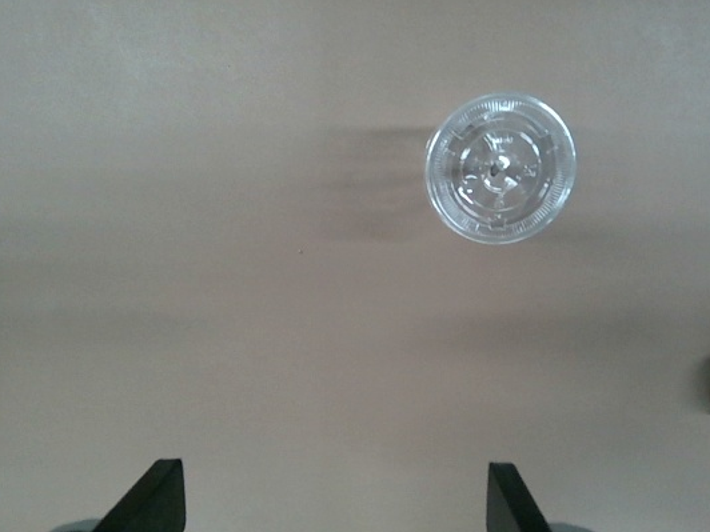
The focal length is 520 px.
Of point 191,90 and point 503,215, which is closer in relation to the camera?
point 503,215

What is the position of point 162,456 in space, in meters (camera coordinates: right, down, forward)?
(-0.217, 0.215, 0.580)

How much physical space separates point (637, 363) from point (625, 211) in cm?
16.4

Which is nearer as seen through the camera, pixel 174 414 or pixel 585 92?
pixel 585 92

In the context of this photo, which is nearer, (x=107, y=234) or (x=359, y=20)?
(x=359, y=20)

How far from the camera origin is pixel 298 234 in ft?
1.653

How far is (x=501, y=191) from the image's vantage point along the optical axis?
1.151 ft

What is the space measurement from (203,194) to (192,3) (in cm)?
16.3

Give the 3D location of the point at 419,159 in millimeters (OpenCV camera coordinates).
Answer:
(60, -98, 480)

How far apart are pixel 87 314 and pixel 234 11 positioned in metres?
0.329

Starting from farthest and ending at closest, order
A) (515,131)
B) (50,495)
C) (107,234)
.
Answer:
(50,495) > (107,234) > (515,131)

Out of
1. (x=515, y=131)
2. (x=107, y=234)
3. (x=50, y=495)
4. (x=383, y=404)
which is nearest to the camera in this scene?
(x=515, y=131)

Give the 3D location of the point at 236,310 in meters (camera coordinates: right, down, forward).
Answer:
(-0.119, 0.045, 0.528)

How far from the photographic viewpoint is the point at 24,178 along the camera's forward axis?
50.4 cm

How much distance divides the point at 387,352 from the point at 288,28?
1.046 ft

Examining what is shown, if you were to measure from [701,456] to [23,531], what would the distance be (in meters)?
0.794

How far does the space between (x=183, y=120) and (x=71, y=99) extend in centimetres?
10.3

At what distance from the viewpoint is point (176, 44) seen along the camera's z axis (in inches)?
18.31

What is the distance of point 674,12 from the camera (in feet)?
1.431

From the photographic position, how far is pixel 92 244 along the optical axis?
0.518 metres

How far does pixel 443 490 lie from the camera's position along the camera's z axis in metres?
0.575

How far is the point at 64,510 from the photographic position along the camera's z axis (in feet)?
1.989

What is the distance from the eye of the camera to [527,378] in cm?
53.3
